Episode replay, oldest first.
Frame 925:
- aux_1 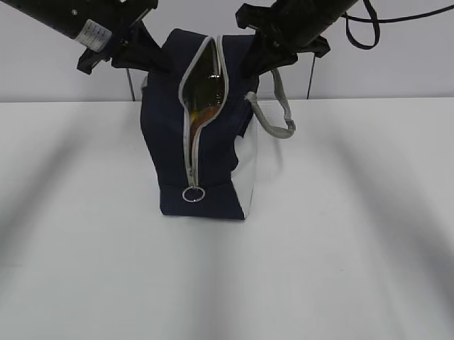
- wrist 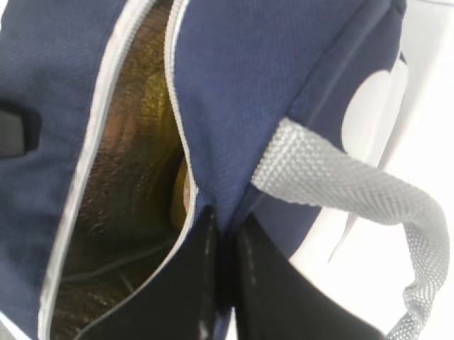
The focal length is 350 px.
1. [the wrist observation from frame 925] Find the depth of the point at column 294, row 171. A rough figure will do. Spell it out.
Four inches
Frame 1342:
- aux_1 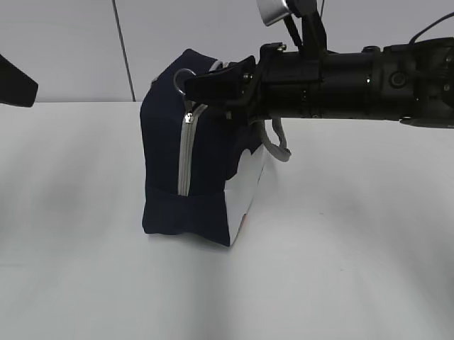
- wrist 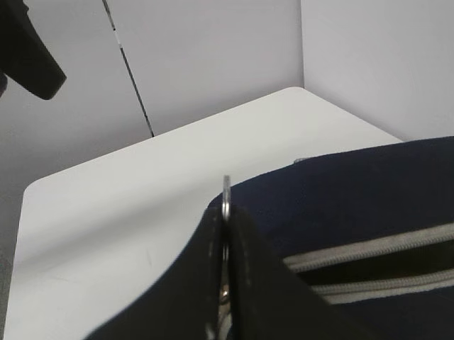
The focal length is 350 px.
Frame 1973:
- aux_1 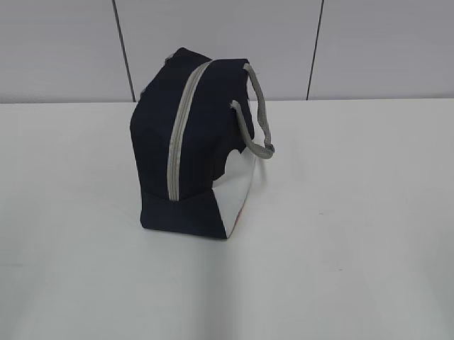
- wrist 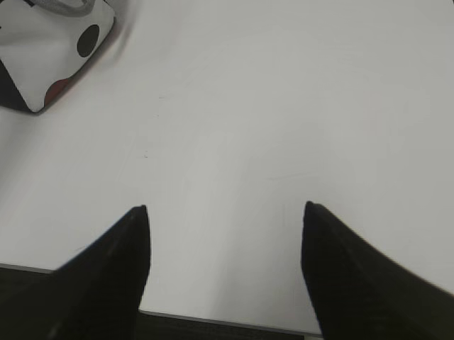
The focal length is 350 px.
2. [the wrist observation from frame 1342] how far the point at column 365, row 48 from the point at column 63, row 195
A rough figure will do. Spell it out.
Twenty-four inches
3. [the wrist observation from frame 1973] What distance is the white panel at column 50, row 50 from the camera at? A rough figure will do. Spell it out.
Seventeen inches
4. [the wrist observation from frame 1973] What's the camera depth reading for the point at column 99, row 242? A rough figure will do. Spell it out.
Four inches
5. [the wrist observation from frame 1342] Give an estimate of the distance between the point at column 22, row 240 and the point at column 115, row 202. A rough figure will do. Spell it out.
Six inches
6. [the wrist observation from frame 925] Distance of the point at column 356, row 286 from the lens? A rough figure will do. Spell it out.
Twelve inches
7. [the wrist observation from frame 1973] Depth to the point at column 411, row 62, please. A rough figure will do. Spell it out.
Nineteen inches
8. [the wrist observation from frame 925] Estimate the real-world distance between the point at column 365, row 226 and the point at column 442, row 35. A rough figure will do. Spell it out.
Seven inches
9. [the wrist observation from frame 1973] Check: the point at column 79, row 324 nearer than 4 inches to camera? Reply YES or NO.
YES
